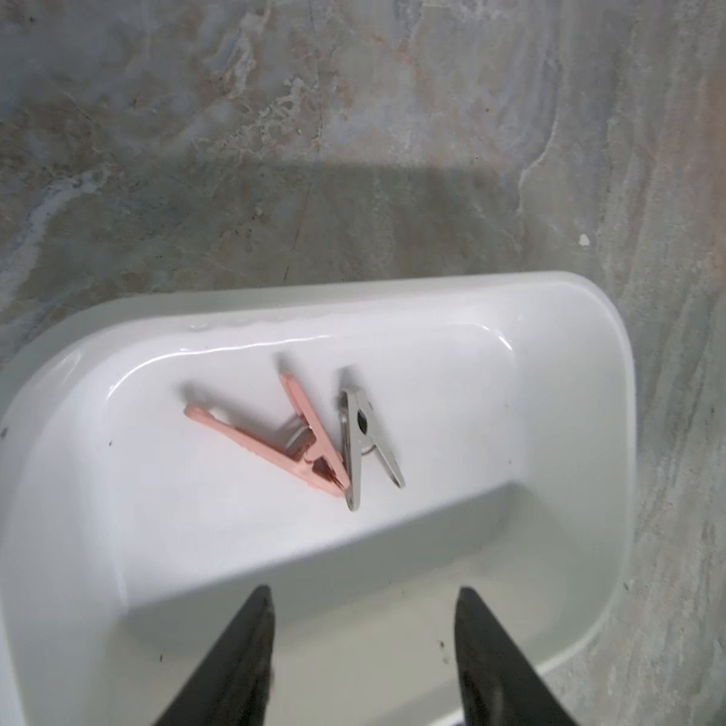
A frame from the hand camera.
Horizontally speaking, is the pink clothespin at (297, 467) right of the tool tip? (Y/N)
N

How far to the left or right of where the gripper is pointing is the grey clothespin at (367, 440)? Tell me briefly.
For the grey clothespin at (367, 440): 0.1 centimeters right.

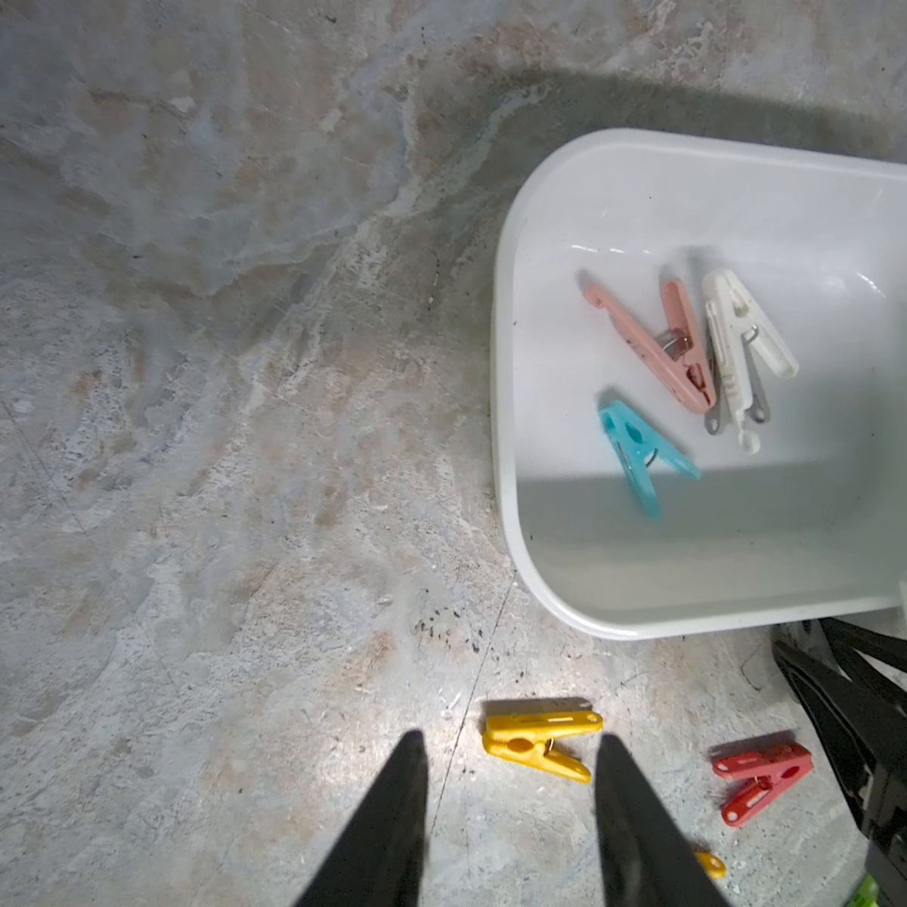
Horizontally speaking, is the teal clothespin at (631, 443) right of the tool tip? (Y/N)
Y

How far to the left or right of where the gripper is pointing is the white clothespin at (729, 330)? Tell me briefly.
For the white clothespin at (729, 330): 10.4 centimeters right.

